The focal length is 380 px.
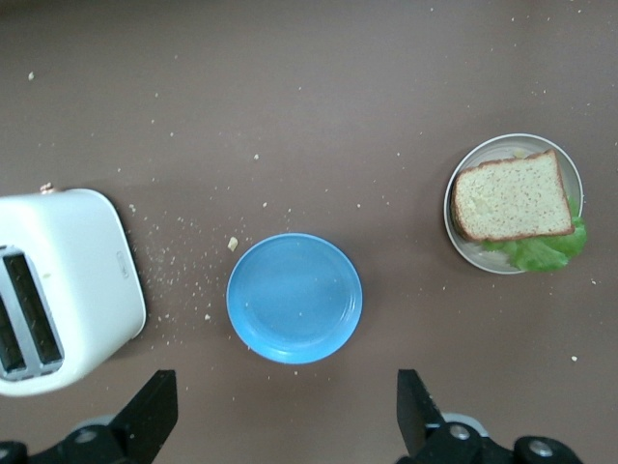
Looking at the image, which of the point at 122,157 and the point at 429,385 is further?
the point at 429,385

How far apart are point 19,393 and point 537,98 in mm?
755

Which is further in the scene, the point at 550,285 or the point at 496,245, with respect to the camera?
the point at 550,285

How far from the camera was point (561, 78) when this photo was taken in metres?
0.522

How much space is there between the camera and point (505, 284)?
0.568 m

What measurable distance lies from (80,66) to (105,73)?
0.116ft

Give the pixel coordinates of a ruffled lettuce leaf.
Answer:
(541, 253)

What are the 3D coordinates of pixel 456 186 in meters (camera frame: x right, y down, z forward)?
(0.196, -0.068, 0.508)

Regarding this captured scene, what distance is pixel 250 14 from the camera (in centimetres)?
50.7

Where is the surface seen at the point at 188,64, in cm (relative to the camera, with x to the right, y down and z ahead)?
(-17.1, -23.8, 51.6)

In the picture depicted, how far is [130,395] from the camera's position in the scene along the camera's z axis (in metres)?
0.593

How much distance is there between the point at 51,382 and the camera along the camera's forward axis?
41.2 cm

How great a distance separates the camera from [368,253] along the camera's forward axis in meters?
0.559

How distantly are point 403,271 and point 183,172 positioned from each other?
0.354 meters

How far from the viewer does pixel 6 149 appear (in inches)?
20.93

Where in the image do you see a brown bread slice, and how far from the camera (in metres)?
(509, 197), 0.493 metres

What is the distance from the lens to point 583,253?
1.840 feet

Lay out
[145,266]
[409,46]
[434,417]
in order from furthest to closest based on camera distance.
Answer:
[145,266]
[409,46]
[434,417]

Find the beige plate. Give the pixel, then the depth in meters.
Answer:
(502,148), 0.529 meters

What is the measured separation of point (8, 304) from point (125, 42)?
14.37 inches
